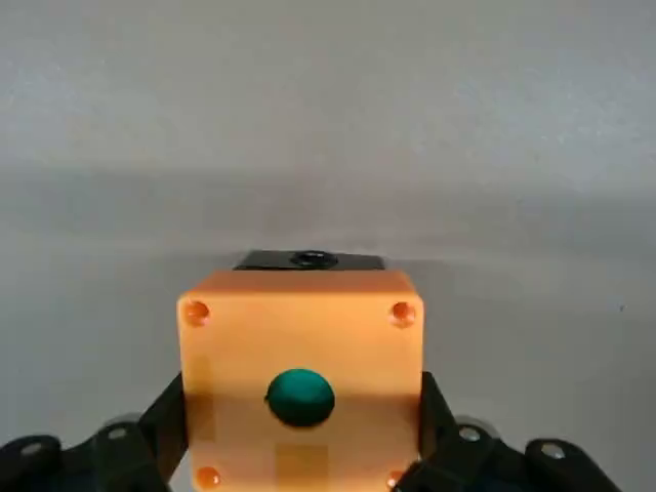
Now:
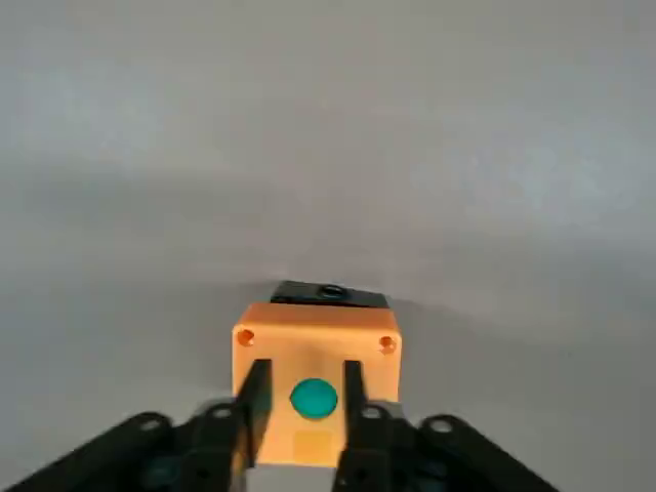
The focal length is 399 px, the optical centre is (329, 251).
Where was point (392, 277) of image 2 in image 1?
[387, 234]
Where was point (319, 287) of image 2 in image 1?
[296, 254]
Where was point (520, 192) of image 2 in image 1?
[545, 106]
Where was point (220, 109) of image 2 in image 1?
[141, 34]
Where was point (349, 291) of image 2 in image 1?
[335, 256]
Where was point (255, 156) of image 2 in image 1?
[195, 93]
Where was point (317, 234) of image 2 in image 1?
[286, 188]
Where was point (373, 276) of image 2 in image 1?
[364, 235]
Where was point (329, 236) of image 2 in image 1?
[302, 189]
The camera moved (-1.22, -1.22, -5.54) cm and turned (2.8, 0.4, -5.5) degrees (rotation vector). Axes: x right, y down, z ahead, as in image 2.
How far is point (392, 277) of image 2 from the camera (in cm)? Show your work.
In image 1: (387, 234)
Lens distortion: small
With the camera's turn undone = (387, 234) rotated by (-2.8, -0.4, 5.5) degrees = (385, 259)
Parallax in y = 259 - 277 = -18 px
Pixels from centre = 259 - 251 = 8 px
Depth = (focal length * move down - pixels from centre * move ahead) / parallax = (399 * (-1.22) - 8 * (-5.54)) / (-18) = (-486.78 - (-44.32)) / (-18) = -442.46 / (-18) = 24.6 cm
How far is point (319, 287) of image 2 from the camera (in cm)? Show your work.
In image 1: (296, 254)
Lens distortion: small
With the camera's turn undone = (296, 254) rotated by (-2.8, -0.4, 5.5) degrees = (292, 270)
Parallax in x = 292 - 319 = -27 px
Pixels from centre = 292 - 329 = -37 px
Depth = (focal length * move right - pixels from centre * move ahead) / parallax = (399 * (-1.22) - (-37) * (-5.54)) / (-27) = (-486.78 - 204.98) / (-27) = -691.76 / (-27) = 25.6 cm
